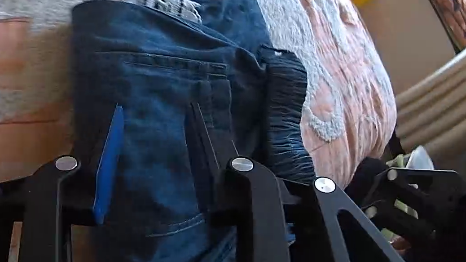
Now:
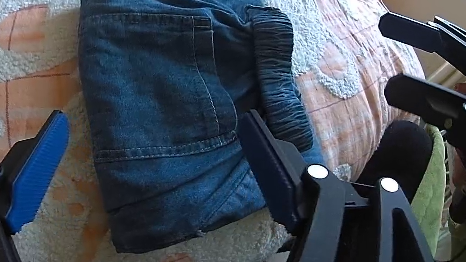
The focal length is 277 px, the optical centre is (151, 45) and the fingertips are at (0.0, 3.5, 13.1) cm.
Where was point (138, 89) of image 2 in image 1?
[147, 153]
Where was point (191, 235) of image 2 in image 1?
out of view
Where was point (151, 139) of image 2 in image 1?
[162, 214]
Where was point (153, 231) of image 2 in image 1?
out of view
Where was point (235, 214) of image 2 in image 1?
out of view
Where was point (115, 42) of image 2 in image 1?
[120, 89]
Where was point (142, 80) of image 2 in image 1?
[151, 141]
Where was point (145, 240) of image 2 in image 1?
out of view
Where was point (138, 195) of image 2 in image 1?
out of view
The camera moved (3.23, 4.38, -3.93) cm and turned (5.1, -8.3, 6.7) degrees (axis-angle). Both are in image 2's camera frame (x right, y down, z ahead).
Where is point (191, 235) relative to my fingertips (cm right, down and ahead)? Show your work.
Match in image 1: out of view, so can't triangulate
Estimated depth ≈ 12.3 cm
Right of the camera ≈ 2.2 cm
Down from the camera ≈ 10.3 cm
Offset = (right, down, depth) − fingertips = (2.2, 10.3, 12.3) − (0.0, 3.5, 13.1) = (2.2, 6.8, -0.8) cm
If I closed now, would that point be between the fingertips? no
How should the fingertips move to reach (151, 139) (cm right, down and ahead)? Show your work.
Match in image 1: (162, 214)
Lens distortion: too large to triangulate
Estimated depth ≈ 15.4 cm
Right of the camera ≈ 0.0 cm
Down from the camera ≈ 5.4 cm
Offset = (right, down, depth) − fingertips = (0.0, 5.4, 15.4) − (0.0, 3.5, 13.1) = (0.0, 1.9, 2.3) cm
If I closed now, would that point be between the fingertips? no
